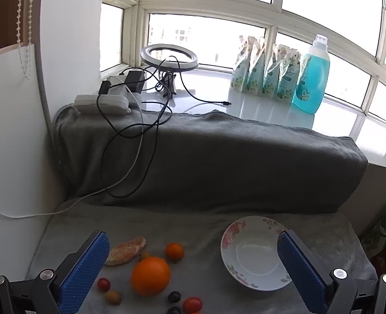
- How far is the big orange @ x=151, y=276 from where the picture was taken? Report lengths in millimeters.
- 275mm
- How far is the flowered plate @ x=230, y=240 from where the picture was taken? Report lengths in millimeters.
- 383mm
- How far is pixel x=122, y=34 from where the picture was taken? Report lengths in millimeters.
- 839mm
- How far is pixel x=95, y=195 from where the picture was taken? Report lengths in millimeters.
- 468mm
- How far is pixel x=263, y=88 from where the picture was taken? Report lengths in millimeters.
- 718mm
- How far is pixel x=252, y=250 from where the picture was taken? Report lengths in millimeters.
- 382mm
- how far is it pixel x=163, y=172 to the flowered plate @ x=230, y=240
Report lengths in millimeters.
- 203mm
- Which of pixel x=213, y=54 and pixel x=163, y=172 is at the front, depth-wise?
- pixel x=163, y=172
